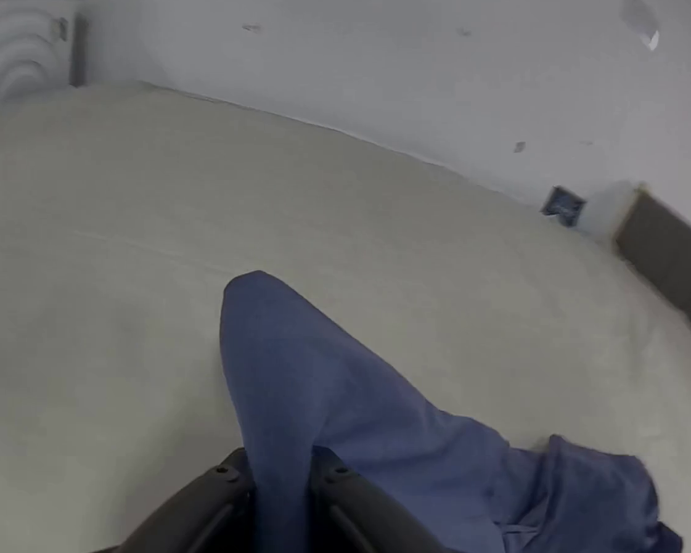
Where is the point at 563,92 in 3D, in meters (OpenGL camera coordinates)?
(0.800, 0.654, -1.006)

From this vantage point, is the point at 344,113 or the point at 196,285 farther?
the point at 344,113

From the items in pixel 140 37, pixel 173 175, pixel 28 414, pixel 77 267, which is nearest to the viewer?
pixel 28 414

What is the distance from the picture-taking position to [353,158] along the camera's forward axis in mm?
750

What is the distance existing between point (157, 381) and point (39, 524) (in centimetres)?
12.3

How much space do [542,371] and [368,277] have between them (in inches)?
8.94

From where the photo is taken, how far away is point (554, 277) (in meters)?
0.607

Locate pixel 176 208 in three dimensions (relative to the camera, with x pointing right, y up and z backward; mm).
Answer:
(-191, 82, -366)

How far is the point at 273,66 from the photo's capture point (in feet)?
3.318

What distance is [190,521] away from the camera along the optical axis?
0.197 feet

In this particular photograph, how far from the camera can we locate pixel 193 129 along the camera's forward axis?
24.15 inches

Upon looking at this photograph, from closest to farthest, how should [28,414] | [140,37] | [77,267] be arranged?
[28,414] < [77,267] < [140,37]

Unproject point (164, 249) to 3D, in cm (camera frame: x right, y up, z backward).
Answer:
(-17.3, 2.8, -30.5)

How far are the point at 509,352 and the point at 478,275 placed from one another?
0.143 meters

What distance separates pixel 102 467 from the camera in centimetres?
14.5

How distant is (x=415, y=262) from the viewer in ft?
1.454

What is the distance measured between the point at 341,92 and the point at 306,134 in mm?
364

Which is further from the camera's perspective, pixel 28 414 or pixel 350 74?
pixel 350 74

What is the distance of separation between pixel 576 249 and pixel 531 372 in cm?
74.6

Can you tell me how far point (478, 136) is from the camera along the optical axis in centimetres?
112.4

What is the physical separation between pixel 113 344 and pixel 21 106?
786 millimetres

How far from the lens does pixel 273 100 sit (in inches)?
42.24

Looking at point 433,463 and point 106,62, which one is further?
point 106,62
